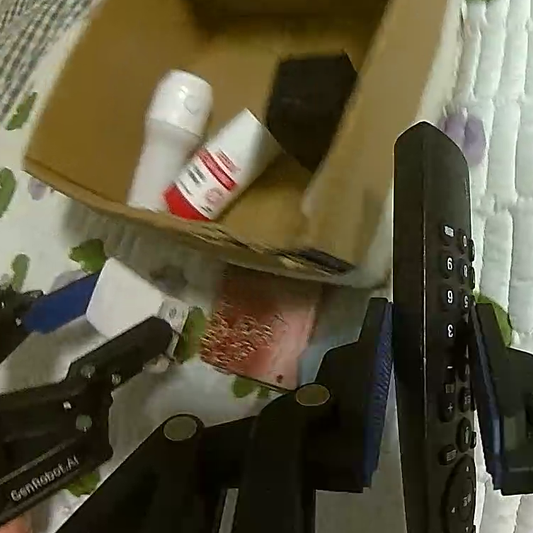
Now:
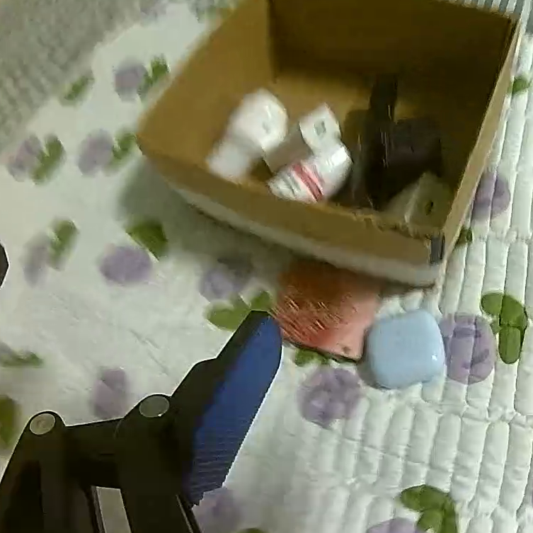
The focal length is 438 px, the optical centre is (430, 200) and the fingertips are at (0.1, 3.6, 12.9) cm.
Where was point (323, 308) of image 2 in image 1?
[254, 326]
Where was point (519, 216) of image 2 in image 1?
[498, 172]
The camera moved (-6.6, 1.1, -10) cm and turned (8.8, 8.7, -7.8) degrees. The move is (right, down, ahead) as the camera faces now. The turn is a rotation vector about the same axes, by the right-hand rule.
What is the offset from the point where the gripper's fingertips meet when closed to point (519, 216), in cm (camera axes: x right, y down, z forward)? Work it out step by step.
In image 1: (498, 172)
Lens distortion: small
Without the rotation = (498, 172) rotated by (-8.8, -8.7, 7.8) degrees = (430, 244)
Parallax in x = 430 − 519 = -89 px
Pixels from centre = 430 − 430 = 0 px
Depth = (focal length × move right − pixels from centre × move ahead) ÷ parallax = (438 × (-6.6) − 0 × (-10)) ÷ (-89) = (-2890.8 − 0) ÷ (-89) = -2890.8 ÷ (-89) = 32.5 cm
Right of the camera = (x − centre x) × depth ÷ focal length = (519 − 430) × 32.5 ÷ 438 = 6.6 cm
Down from the camera = (y − centre y) × depth ÷ focal length = (216 − 200) × 32.5 ÷ 438 = 1.2 cm
From the fingertips = (right, down, depth) − fingertips = (6.6, 1.2, 32.5) − (0.1, 3.6, 12.9) = (6.5, -2.4, 19.6) cm
Would the fingertips close on that exact spot? no
